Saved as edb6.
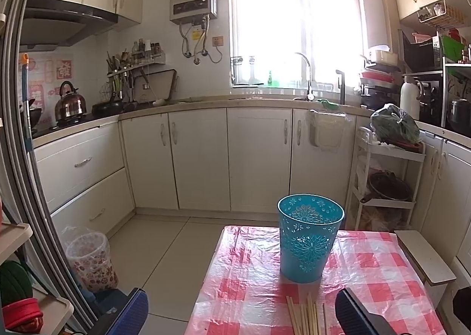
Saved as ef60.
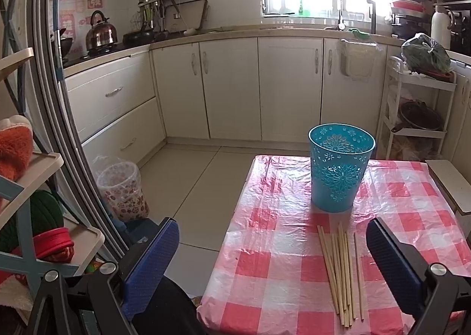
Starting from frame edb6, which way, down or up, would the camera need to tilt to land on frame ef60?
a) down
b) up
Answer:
a
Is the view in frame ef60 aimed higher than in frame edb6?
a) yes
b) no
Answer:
b
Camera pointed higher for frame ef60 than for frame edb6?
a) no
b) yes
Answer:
a
